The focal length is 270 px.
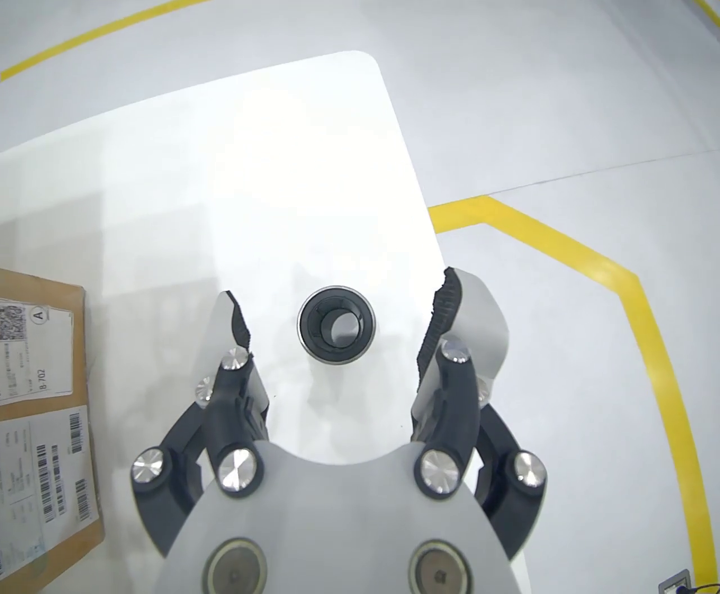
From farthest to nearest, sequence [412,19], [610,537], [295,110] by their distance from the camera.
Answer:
1. [412,19]
2. [610,537]
3. [295,110]

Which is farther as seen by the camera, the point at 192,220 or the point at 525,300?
the point at 525,300

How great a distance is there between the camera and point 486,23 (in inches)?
43.08

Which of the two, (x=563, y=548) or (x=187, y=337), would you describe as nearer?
(x=187, y=337)

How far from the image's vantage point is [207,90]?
291 millimetres

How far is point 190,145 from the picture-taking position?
0.280 meters

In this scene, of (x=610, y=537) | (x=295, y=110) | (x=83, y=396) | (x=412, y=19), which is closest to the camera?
(x=83, y=396)

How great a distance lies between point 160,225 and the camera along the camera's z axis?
26.4 centimetres

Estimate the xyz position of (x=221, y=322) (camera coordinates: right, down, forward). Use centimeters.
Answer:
(-5.0, 1.3, 10.1)

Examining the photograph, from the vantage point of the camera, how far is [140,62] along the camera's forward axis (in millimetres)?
1106

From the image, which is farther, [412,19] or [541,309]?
[412,19]

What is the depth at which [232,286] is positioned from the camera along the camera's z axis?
9.91 inches

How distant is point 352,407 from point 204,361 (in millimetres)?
169

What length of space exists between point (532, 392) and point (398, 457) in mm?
920

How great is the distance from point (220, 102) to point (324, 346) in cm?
29.8

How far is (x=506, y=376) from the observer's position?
77.9 cm

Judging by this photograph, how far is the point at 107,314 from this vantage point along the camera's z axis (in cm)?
24.8

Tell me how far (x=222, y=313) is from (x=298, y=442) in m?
0.173

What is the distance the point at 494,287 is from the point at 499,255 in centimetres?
11.3

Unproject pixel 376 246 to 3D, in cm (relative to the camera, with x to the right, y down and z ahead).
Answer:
(2.2, -3.8, 25.5)

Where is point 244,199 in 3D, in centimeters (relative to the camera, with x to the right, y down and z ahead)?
(-10.8, -8.7, 26.8)

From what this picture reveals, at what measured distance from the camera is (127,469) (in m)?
0.222

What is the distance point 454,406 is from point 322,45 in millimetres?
1477
